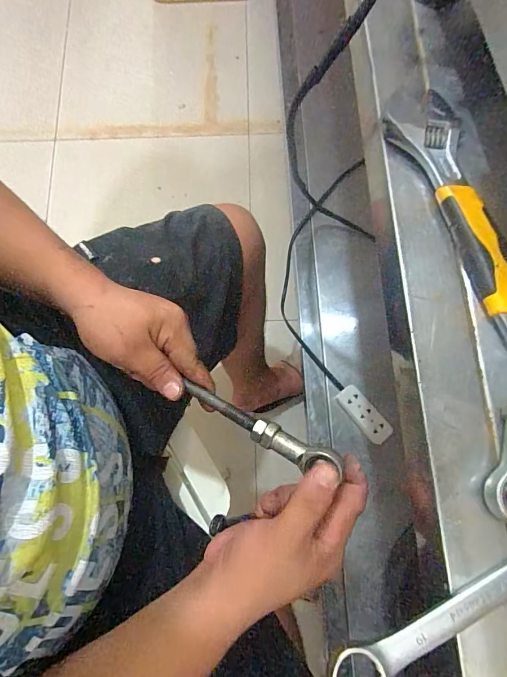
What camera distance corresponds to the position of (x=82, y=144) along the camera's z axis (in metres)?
1.243

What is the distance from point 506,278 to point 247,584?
0.257 metres

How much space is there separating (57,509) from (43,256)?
0.213 meters

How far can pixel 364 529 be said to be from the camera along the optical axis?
68.6 cm

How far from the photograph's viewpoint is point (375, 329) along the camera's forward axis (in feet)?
2.485

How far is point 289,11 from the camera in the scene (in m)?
1.046

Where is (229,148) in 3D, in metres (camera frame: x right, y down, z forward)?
(-0.075, -0.584, 1.238)

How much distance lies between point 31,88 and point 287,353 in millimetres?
1392

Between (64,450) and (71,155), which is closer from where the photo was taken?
(64,450)

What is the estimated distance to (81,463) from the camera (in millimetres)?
317

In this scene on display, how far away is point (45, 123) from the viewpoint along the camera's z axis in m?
1.460

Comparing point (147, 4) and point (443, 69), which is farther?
point (147, 4)

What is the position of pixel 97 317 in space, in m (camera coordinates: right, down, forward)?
(-0.130, -0.016, 0.322)

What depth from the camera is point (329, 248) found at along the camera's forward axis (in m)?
0.818

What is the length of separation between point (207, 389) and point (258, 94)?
1.268m

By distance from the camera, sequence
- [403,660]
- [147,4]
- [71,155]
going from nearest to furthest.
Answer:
[403,660]
[71,155]
[147,4]

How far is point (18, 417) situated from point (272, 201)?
3.365ft

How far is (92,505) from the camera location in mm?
314

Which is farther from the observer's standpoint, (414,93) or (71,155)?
(71,155)

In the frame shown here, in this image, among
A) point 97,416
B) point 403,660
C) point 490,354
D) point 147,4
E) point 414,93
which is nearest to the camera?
point 403,660

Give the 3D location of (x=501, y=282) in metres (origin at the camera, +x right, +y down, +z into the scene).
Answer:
(0.151, -0.033, 0.243)

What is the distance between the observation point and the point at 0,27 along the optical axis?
4.761ft

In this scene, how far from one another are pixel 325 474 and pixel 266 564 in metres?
0.072
